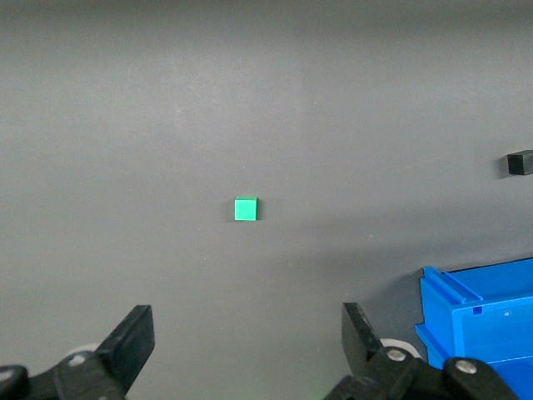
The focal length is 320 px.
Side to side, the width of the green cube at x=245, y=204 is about 4 cm.
